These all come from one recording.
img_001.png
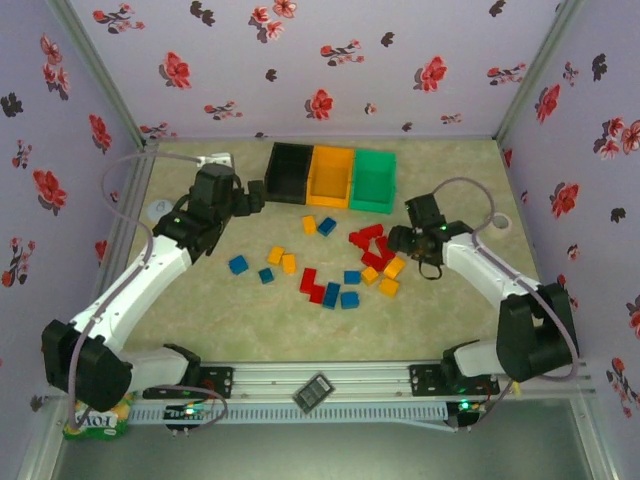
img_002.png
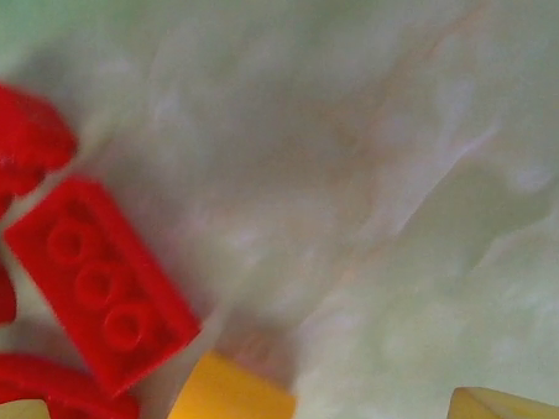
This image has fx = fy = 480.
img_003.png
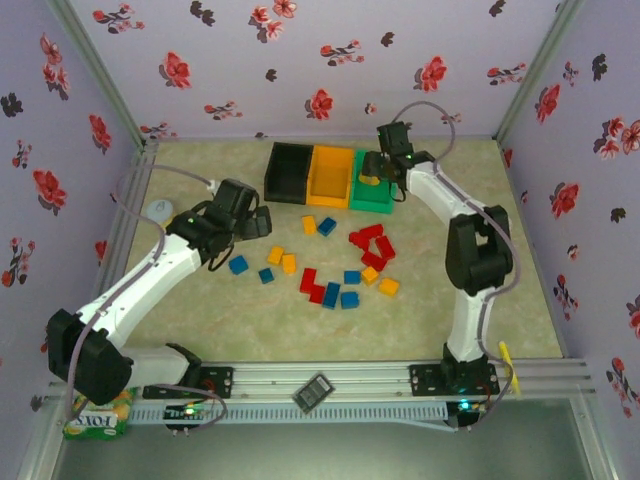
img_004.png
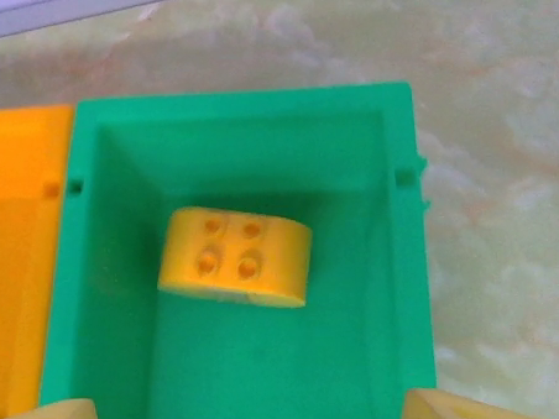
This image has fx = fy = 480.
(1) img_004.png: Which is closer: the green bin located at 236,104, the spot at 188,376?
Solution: the green bin located at 236,104
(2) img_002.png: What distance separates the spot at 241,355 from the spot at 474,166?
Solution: 98 millimetres
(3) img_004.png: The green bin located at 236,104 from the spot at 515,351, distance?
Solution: 157 millimetres
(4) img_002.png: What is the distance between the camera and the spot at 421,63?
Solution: 160 millimetres
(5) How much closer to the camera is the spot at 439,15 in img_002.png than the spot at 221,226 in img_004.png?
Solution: 35 millimetres
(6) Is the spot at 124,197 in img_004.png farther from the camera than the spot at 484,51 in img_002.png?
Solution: yes
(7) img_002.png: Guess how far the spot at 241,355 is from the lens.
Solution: 163 millimetres
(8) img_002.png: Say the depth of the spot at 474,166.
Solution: 158 millimetres
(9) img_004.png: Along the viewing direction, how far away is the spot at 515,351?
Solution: 211 millimetres
